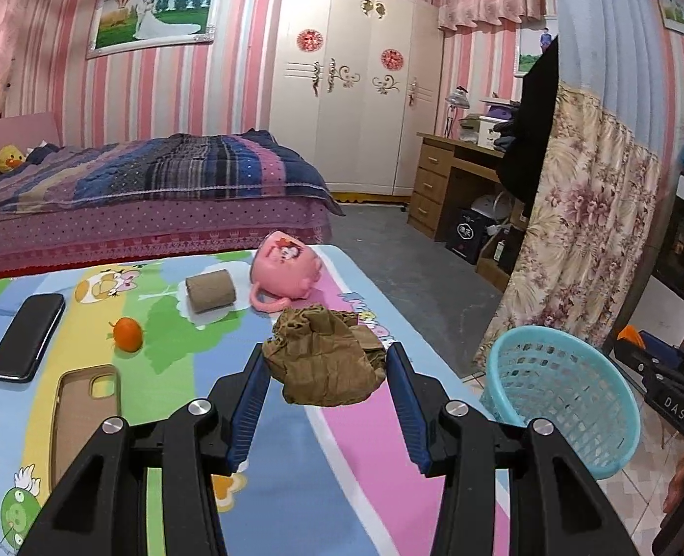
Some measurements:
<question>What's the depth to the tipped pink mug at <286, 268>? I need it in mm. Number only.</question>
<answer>356</answer>
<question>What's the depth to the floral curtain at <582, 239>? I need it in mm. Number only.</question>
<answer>678</answer>
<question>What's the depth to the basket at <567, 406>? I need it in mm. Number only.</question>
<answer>355</answer>
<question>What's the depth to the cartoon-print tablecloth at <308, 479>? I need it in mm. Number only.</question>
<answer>191</answer>
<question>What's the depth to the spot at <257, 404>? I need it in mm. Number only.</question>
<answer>88</answer>
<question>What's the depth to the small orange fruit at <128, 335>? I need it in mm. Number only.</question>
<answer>260</answer>
